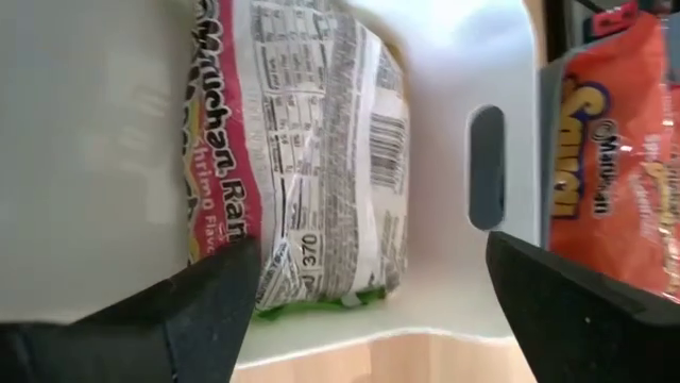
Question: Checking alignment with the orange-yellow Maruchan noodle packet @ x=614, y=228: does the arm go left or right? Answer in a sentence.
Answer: With the gripper as reference, the orange-yellow Maruchan noodle packet @ x=614, y=228 sits to the right.

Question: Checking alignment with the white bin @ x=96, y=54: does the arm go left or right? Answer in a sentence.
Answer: With the gripper as reference, the white bin @ x=96, y=54 sits to the left.

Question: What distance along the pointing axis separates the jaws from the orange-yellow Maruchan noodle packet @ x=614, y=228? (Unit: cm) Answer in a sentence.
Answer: Projected onto the approach axis, the distance from the fingertips to the orange-yellow Maruchan noodle packet @ x=614, y=228 comes to 2.9 cm.

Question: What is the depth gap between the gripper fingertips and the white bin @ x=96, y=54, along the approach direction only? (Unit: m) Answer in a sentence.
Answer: Looking down the gripper's axis, the fingertips are behind the white bin @ x=96, y=54 by 0.019 m.

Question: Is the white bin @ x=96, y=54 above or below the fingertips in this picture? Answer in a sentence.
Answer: In the picture, the white bin @ x=96, y=54 is above the fingertips.

